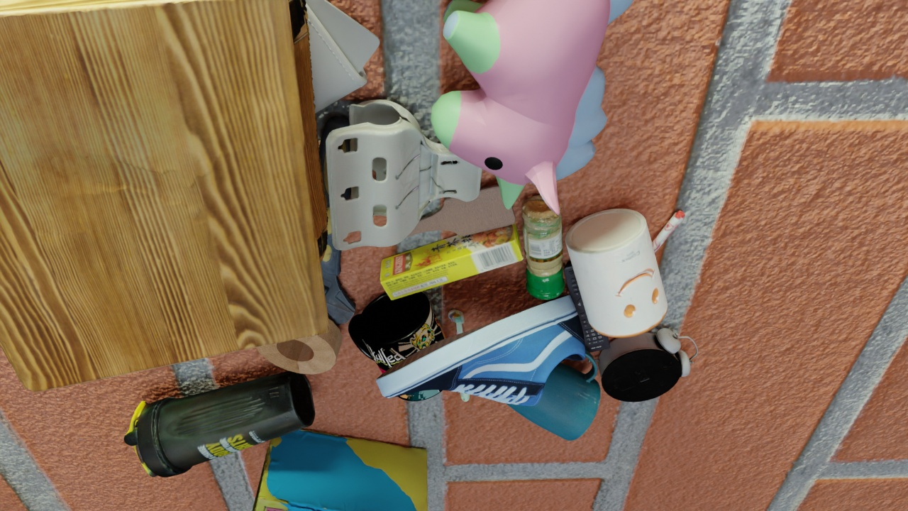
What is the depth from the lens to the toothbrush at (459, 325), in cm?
78.9
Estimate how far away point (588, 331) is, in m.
0.733
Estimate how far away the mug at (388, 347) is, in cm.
73.2
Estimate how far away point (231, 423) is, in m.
0.747
